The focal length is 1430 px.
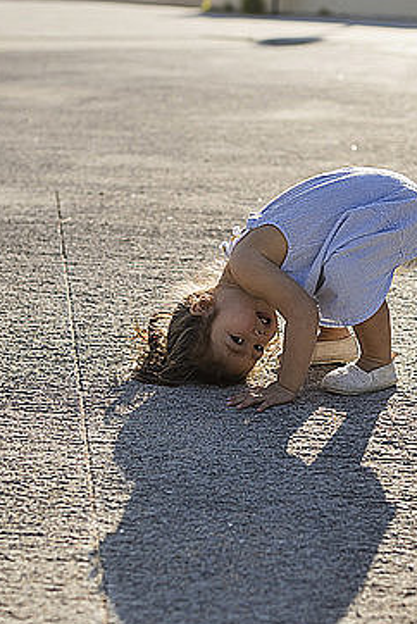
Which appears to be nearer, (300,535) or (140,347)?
(300,535)

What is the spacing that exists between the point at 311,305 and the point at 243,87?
349 inches

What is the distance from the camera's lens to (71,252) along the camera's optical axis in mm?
5765

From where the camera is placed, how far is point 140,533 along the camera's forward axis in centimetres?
295

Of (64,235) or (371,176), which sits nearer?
(371,176)

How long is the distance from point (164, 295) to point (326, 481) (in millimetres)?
1866

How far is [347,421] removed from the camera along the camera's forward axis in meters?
3.75

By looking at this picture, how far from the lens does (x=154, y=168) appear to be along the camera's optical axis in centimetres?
803

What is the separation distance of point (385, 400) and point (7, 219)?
2969 mm

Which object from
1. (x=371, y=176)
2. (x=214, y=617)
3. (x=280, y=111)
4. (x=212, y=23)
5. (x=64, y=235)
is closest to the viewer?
(x=214, y=617)

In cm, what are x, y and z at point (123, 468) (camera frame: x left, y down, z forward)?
(20, 37, 337)

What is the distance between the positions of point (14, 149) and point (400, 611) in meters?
6.45

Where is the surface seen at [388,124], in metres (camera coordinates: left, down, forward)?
(-1.26, -1.30, 9.98)

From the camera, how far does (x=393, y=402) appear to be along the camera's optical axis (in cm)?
391

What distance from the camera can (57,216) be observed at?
6.54 m

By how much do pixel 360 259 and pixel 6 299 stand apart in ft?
5.15

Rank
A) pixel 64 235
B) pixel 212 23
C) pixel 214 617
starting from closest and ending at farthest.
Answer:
1. pixel 214 617
2. pixel 64 235
3. pixel 212 23

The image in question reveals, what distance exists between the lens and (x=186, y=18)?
23893 millimetres

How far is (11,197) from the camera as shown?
7.03 meters

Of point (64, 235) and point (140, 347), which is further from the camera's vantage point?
point (64, 235)

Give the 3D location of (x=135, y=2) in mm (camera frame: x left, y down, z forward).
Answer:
(1688, -7134, 33128)

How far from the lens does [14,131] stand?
947 centimetres

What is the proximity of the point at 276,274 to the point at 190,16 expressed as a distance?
2132 cm
